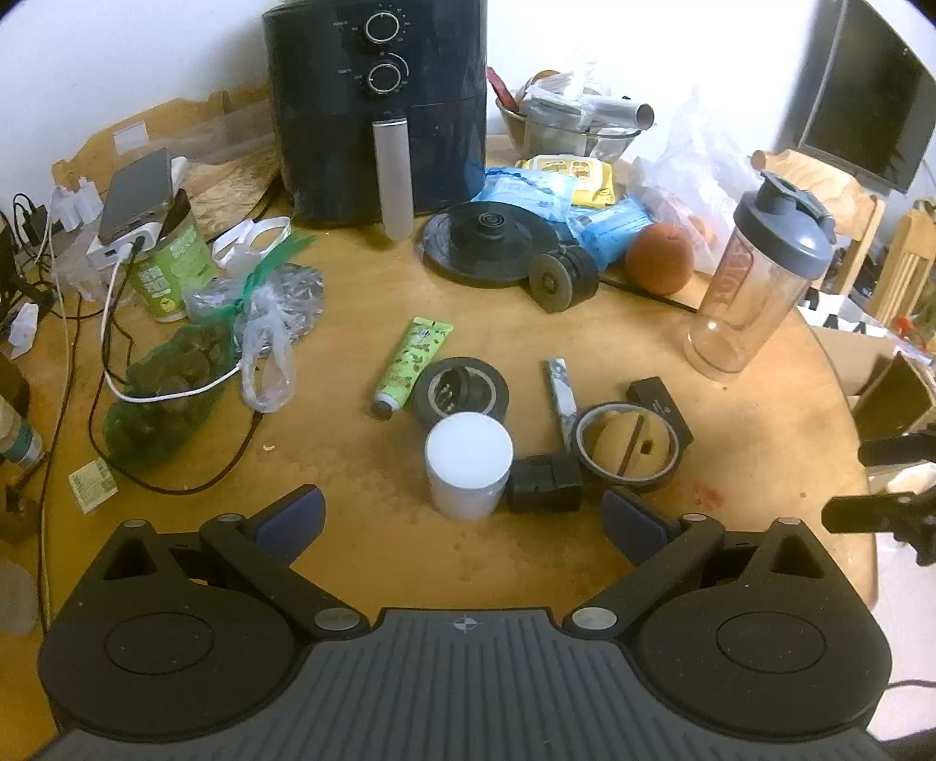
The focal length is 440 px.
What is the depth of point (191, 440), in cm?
29.2
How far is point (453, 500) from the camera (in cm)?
25.4
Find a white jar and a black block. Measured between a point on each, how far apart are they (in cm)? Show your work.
White jar: at (467, 463), depth ≈ 25.0 cm
Black block: at (544, 483), depth ≈ 25.8 cm
Offset in the image plane ≈ 5.0 cm
Depth offset = 25.8 - 25.0 = 0.8 cm
Distance = sqrt(offset in the image plane^2 + depth offset^2) = sqrt(5.0^2 + 0.8^2) = 5.1 cm
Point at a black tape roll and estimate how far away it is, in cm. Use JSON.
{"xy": [461, 391], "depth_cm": 31.0}
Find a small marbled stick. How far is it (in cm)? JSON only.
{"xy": [560, 394], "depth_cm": 32.6}
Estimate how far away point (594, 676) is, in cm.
4.8
